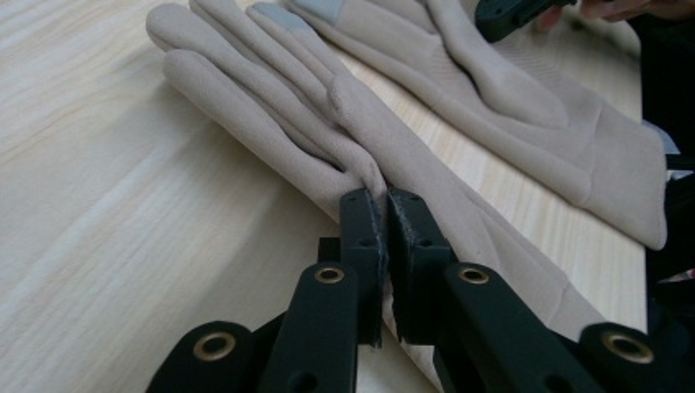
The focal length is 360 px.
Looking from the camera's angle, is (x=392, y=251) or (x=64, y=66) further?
(x=64, y=66)

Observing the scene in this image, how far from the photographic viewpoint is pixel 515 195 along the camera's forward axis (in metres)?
0.182

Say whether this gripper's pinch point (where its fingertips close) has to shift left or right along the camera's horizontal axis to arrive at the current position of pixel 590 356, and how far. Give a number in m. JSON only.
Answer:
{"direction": "right", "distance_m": 0.028}

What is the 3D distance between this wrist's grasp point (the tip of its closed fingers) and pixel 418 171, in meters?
0.022

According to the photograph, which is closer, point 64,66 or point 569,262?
point 64,66

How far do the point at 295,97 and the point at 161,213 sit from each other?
60 mm

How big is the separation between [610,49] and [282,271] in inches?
12.51

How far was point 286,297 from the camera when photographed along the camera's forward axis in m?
0.124

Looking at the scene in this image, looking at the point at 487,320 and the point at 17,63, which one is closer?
the point at 487,320

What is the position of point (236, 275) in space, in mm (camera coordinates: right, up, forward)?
(-38, -27, 121)

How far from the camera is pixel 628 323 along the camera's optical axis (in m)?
0.174

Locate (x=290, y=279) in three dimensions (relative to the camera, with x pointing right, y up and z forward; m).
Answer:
(-0.020, -0.029, 0.127)

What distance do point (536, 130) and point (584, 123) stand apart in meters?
0.049

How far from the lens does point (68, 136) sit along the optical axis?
4.71 inches

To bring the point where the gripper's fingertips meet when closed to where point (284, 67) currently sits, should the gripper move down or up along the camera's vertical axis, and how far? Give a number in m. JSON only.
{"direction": "up", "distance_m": 0.054}

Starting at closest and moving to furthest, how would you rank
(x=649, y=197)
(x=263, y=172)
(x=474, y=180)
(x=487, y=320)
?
(x=487, y=320), (x=263, y=172), (x=474, y=180), (x=649, y=197)

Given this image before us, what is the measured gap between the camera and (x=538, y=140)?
194 millimetres

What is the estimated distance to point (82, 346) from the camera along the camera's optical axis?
0.326 ft

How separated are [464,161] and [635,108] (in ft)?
0.587

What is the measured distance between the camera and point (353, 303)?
6.4 centimetres

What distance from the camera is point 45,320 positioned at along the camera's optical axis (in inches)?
3.89

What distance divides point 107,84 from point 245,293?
9.4 cm

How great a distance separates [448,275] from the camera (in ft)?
0.237

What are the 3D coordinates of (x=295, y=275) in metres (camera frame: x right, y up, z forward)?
(-0.019, -0.029, 0.128)

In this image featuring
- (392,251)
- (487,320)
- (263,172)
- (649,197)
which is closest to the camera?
(487,320)

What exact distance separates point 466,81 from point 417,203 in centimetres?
12.6

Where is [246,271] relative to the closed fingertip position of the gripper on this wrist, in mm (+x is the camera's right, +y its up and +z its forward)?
(-45, -18, 10)
